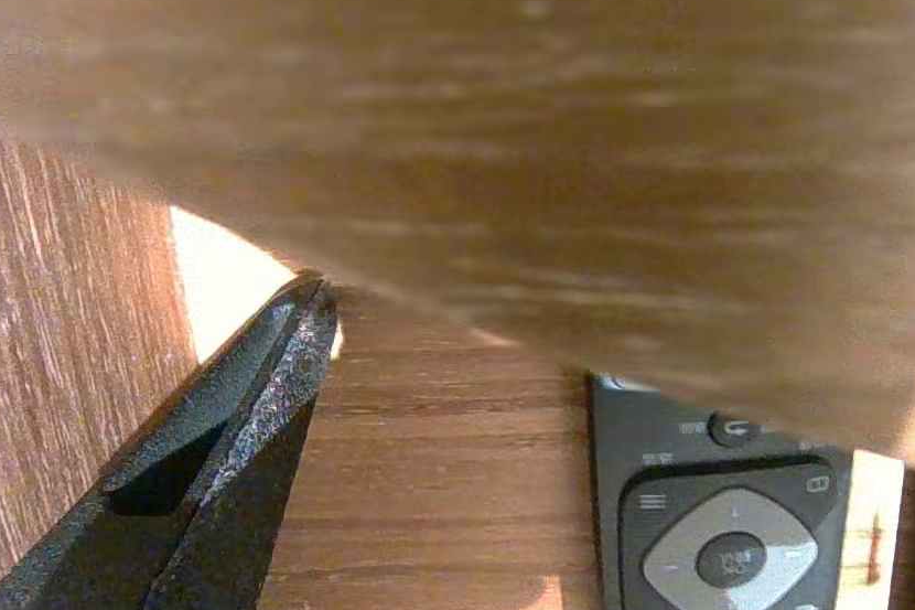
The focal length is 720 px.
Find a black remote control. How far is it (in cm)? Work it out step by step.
Pixel: (723, 502)
Endpoints: (600, 546), (840, 551)
Size in the image = √((840 - 600)² + (551 - 546)²) = 240 px
True size ≈ 4.4 cm
Distance = focal length · true size / size in the image = 720 · 4.4 / 240 = 13.2 cm
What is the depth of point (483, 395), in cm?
14.4
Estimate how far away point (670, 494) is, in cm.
12.8
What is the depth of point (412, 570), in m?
0.16
